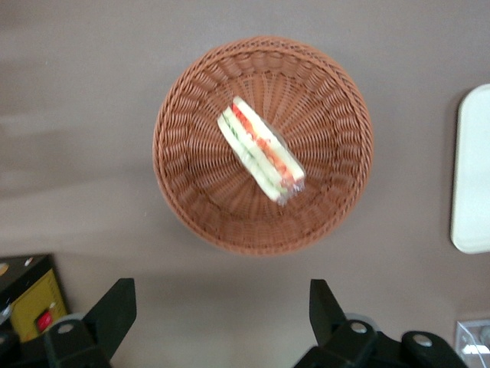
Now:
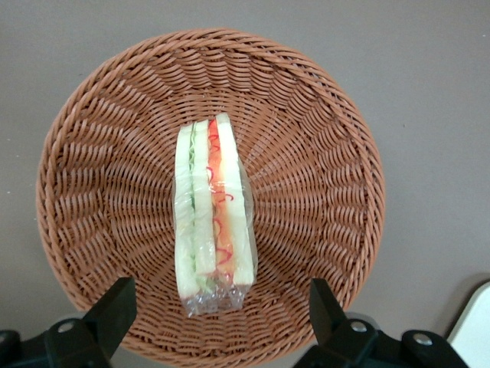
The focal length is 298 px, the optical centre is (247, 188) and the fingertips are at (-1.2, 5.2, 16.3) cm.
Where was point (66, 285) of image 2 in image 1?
[195, 230]
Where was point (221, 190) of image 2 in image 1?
[261, 140]
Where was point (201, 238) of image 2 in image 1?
[267, 168]
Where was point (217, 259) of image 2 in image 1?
[280, 173]
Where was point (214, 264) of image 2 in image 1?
[280, 176]
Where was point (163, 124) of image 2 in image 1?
[205, 124]
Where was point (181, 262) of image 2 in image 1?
[264, 185]
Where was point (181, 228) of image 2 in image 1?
[254, 170]
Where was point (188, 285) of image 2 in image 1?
[274, 193]
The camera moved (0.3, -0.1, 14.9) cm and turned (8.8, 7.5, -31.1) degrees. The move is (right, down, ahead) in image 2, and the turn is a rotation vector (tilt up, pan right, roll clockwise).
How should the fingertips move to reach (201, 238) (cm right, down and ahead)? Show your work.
In image 1: (267, 168)
Lens distortion: small, but the shift is too small to rely on once the turn is undone
Estimated depth ≈ 19.1 cm
Right of the camera = (x - centre x) * depth / focal length = (201 - 247) * 19.1 / 298 = -2.9 cm
Down from the camera = (y - centre y) * depth / focal length = (238 - 188) * 19.1 / 298 = 3.2 cm
From the fingertips = (right, down, depth) - fingertips = (-2.9, 3.2, 19.1) - (-1.2, 5.2, 16.3) = (-1.7, -2.0, 2.8) cm
Would the fingertips close on that exact spot? no
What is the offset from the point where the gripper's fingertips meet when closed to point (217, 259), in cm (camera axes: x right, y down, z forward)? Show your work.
In image 1: (280, 173)
Lens distortion: small
With the camera's turn undone = (280, 173) rotated by (-8.8, -7.5, 31.1) degrees = (234, 226)
Disparity in y = 226 - 259 = -33 px
Pixels from centre = 226 - 188 = 38 px
Depth = (focal length * move down - pixels from centre * move ahead) / disparity = (298 * (-0.1) - 38 * 14.9) / (-33) = (-29.8 - 566.2) / (-33) = -596 / (-33) = 18.1 cm
Right of the camera = (x - centre x) * depth / focal length = (217 - 247) * 18.1 / 298 = -1.8 cm
Down from the camera = (y - centre y) * depth / focal length = (259 - 188) * 18.1 / 298 = 4.3 cm
From the fingertips = (right, down, depth) - fingertips = (-1.8, 4.3, 18.1) - (-1.2, 5.2, 16.3) = (-0.6, -0.9, 1.8) cm
Would the fingertips close on that exact spot? no
